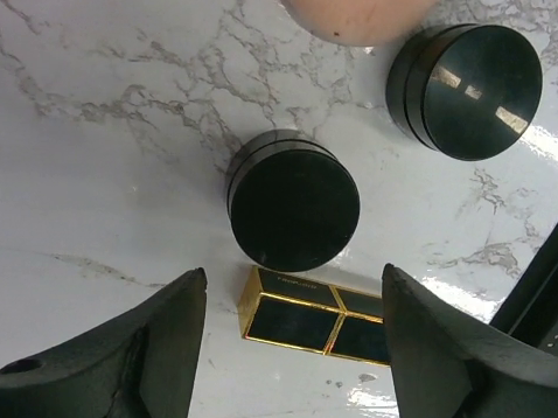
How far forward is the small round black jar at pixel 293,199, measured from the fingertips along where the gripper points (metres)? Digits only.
0.023
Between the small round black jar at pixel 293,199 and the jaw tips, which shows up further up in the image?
the small round black jar at pixel 293,199
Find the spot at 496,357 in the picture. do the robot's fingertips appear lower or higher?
higher
